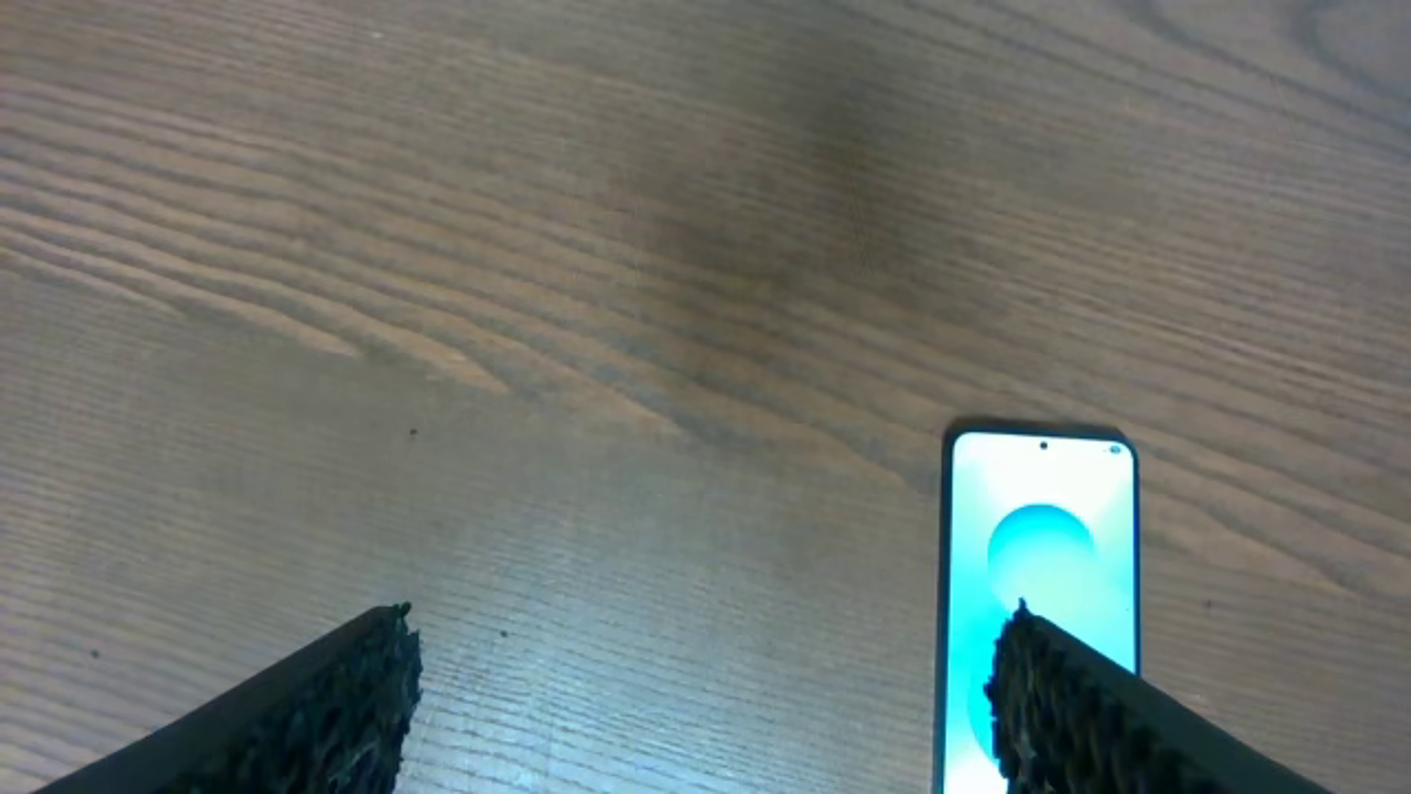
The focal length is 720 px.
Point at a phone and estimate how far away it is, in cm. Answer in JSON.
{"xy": [1041, 530], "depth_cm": 27.8}
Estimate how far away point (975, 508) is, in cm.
28.0
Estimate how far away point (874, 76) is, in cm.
31.4
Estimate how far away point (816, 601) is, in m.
0.279
